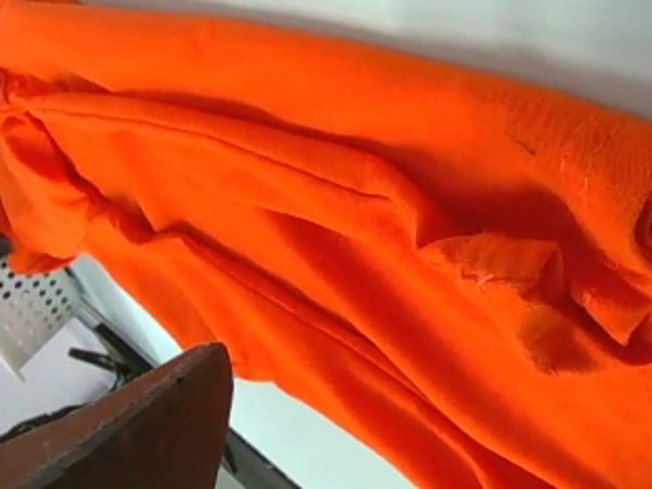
Taking depth into account, what's the distance between the spot at column 630, row 95 and the spot at column 504, row 377?
I get 114 millimetres.

Taking depth into account, what's the distance between the spot at column 573, row 385 and the spot at column 373, row 7?
I get 108 millimetres.

Taking depth into account, what's the distance between the spot at column 322, row 207 and the spot at column 272, row 92?
I get 36 millimetres.

